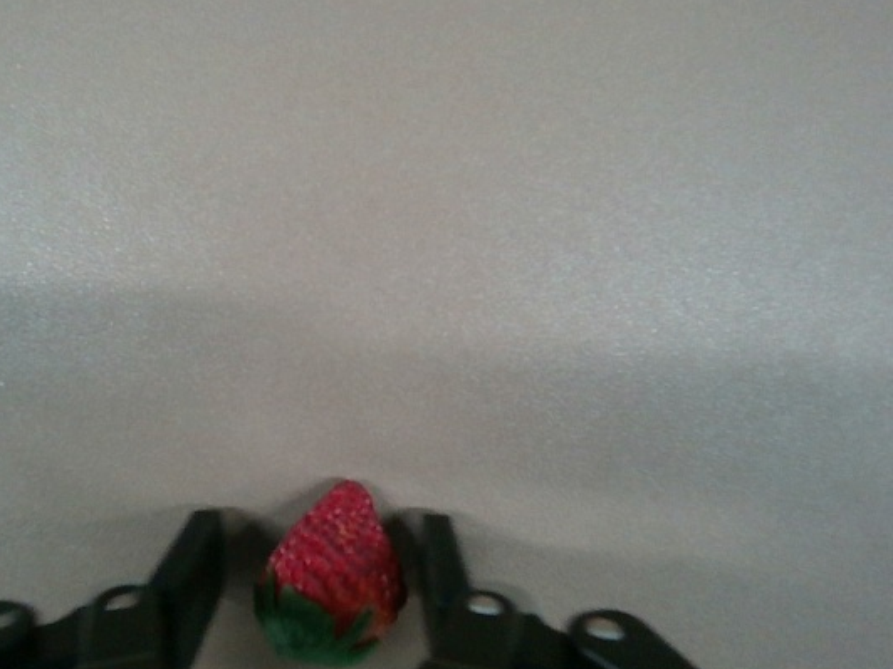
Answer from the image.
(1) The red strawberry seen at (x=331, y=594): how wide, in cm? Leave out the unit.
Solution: 2.8
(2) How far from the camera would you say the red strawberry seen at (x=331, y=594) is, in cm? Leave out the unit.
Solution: 12.7
